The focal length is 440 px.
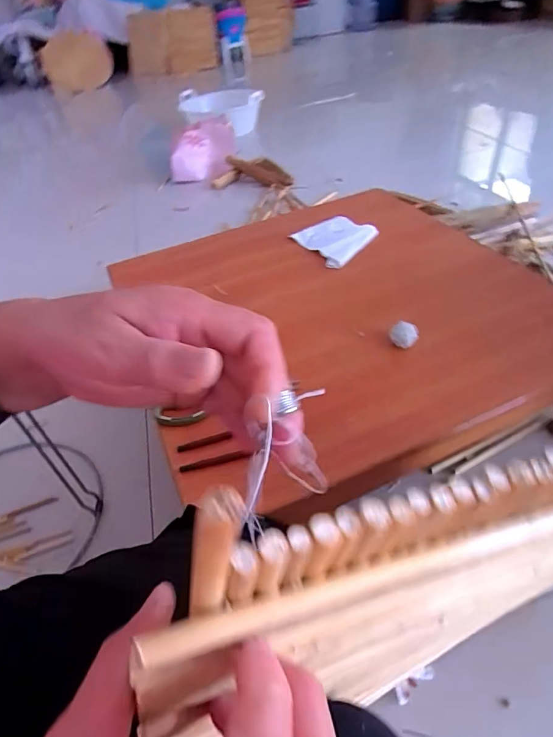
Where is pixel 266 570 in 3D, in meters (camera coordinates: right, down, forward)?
(-0.003, 0.060, 0.132)

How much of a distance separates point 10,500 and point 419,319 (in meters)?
0.818

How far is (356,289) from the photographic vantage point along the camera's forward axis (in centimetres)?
78.8

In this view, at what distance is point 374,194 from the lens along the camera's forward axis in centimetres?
111.8

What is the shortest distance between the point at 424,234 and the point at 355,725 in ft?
2.837

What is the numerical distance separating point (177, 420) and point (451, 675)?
1.543ft

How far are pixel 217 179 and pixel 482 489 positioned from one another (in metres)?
1.889

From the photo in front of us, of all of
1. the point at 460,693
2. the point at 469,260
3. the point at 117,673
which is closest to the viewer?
the point at 117,673

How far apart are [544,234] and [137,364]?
145.2cm

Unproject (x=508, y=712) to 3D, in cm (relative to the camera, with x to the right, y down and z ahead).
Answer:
(27.2, 40.3, 53.3)

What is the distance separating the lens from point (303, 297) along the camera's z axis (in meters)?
0.819

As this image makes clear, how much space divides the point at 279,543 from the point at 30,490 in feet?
2.877

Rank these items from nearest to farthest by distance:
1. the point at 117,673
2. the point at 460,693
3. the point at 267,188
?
the point at 117,673, the point at 460,693, the point at 267,188

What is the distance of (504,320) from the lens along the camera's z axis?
708 millimetres

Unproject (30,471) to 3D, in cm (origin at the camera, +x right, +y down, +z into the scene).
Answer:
(-49.0, 19.9, 85.7)

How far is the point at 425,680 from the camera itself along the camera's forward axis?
552mm

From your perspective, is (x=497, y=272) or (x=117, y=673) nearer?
(x=117, y=673)

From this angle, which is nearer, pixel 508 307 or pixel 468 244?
pixel 508 307

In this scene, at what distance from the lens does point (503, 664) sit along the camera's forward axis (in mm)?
568

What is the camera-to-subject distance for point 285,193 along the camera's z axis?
1696mm

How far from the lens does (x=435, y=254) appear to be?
86.5 cm

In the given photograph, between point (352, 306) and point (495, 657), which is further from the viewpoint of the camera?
point (352, 306)

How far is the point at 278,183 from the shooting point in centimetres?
174.6
